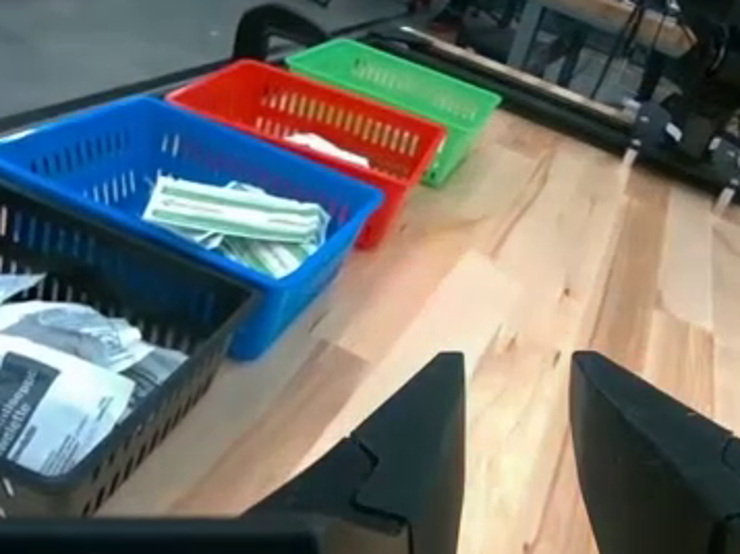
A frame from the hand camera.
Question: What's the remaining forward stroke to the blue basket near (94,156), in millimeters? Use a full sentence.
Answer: In the pointing direction, the distance still to close between the jaws and the blue basket near (94,156) is 252 mm.

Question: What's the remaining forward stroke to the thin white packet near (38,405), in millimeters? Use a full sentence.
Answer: In the pointing direction, the distance still to close between the jaws and the thin white packet near (38,405) is 101 mm.

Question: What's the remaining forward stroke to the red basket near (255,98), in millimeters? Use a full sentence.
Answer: In the pointing direction, the distance still to close between the jaws and the red basket near (255,98) is 400 mm.

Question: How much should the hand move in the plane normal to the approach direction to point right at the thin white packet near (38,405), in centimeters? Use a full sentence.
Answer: In the end effector's frame, pointing the fingers straight at the thin white packet near (38,405) calls for a shift of 15.4 cm to the left and 6.6 cm down.

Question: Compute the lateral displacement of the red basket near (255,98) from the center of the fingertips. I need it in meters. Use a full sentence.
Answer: The off-center distance of the red basket near (255,98) from the gripper centerline is 0.159 m to the left.

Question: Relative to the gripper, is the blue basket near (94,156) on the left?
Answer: yes

